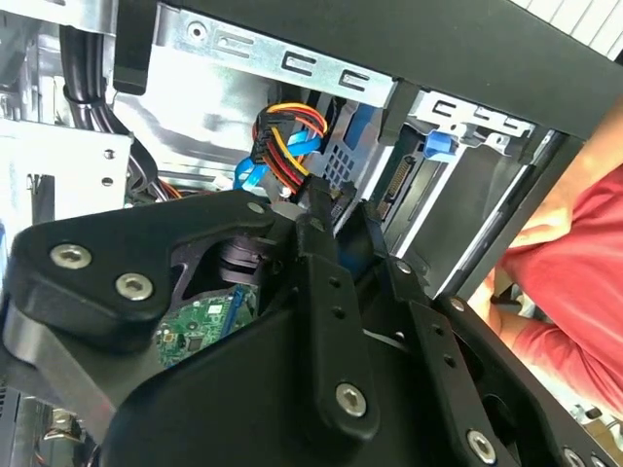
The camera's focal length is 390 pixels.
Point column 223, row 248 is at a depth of 104 mm.
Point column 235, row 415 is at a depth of 59 mm.
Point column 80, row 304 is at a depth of 61 mm.
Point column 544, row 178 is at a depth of 210 mm.
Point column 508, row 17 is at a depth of 141 mm.
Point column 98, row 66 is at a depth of 128 mm.
